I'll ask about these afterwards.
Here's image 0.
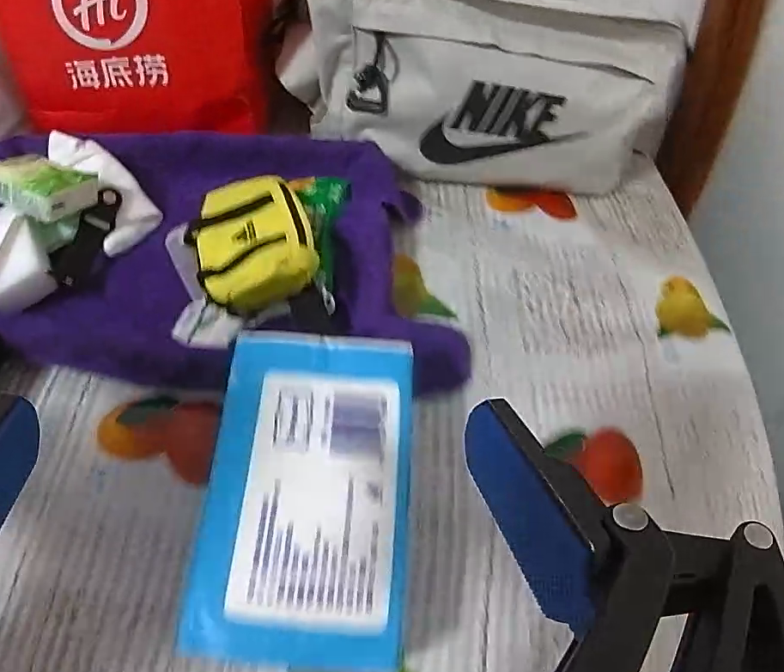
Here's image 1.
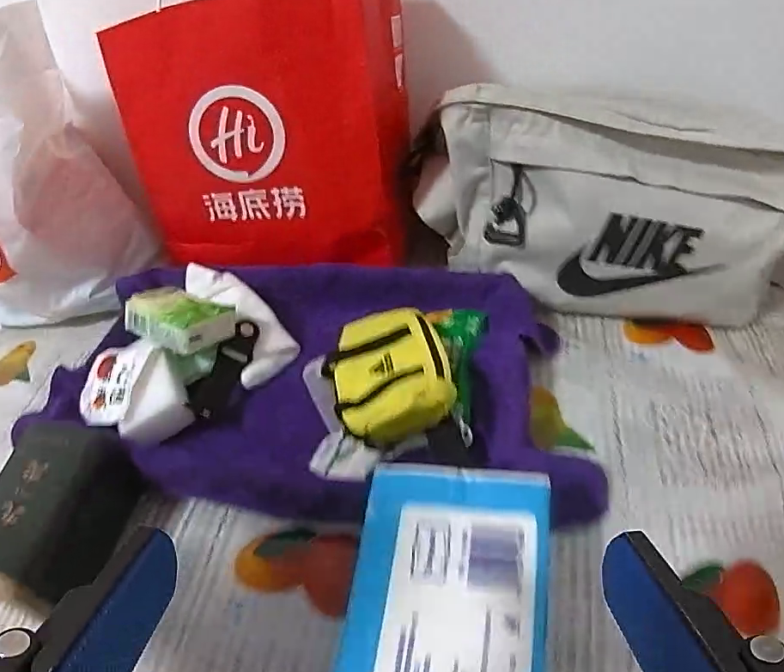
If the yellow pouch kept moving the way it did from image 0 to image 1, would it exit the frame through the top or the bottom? the bottom
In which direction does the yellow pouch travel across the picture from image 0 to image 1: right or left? right
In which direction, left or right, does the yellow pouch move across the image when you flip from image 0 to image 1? right
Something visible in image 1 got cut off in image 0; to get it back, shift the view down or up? up
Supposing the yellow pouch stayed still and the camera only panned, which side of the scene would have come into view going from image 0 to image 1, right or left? left
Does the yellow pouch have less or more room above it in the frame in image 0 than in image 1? less
